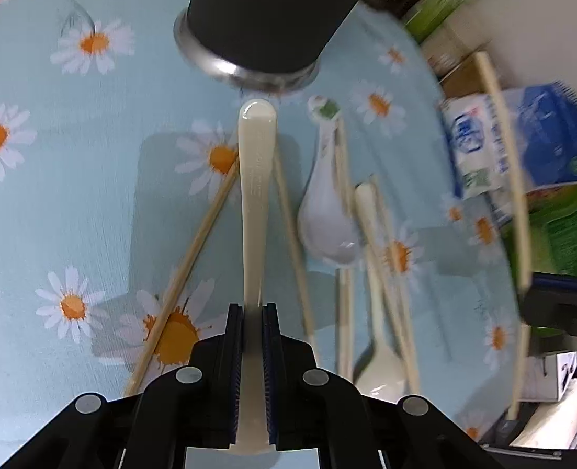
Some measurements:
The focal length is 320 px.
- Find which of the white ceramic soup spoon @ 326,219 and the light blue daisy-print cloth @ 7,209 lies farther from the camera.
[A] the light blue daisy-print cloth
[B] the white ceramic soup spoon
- B
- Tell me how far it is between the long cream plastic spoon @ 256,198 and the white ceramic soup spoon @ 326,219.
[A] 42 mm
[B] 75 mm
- B
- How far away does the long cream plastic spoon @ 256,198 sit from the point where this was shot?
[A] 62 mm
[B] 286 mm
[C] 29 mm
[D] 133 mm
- D
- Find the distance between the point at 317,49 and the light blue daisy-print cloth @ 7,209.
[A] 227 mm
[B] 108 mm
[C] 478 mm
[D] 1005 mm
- A
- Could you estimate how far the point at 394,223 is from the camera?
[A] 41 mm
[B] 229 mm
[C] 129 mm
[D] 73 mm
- B
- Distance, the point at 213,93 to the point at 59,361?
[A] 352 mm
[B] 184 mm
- B
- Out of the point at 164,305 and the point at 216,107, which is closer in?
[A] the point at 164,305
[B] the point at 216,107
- A
